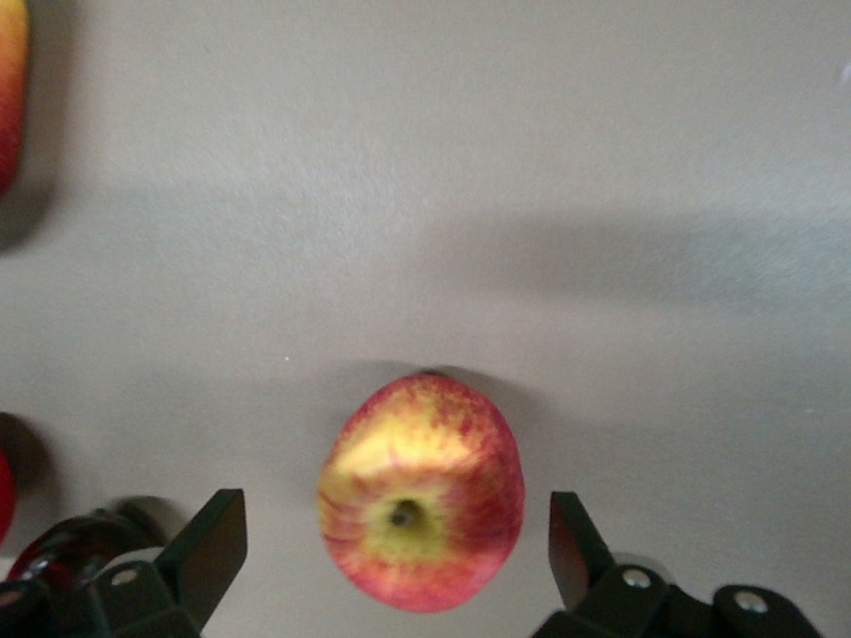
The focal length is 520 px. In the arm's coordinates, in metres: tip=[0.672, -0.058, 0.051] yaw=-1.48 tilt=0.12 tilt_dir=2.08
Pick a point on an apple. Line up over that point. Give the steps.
Apple: pixel (420, 492)
Spot straight below the gripper: (397, 519)
Error right in the picture: about 0.008 m
Error up in the picture: about 0.013 m
Picture right, in the arm's axes = (cos(yaw), sin(yaw)) = (cos(-1.48), sin(-1.48)) = (0.091, -0.996)
Picture up, in the arm's axes = (-sin(yaw), cos(yaw)) = (0.996, 0.091)
Move = error right * picture right + error up * picture up = 0.008 * (0.091, -0.996) + 0.013 * (0.996, 0.091) = (0.014, -0.007) m
Goal = tip + move = (0.672, -0.058) + (0.014, -0.007) = (0.686, -0.065) m
Length of the move = sqrt(0.014^2 + (-0.007)^2) = 0.016 m
Lined up before the move (within 0.02 m)? 0.016 < 0.02, so yes
